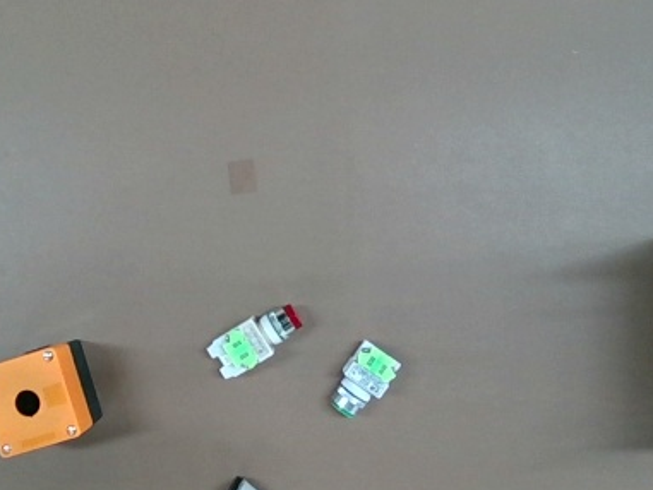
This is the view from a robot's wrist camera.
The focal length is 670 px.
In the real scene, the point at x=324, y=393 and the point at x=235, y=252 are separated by 149 mm, point to point.
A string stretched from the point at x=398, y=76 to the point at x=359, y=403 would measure 289 mm.
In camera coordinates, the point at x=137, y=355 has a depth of 587 mm.
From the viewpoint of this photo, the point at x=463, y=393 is 600 mm away.
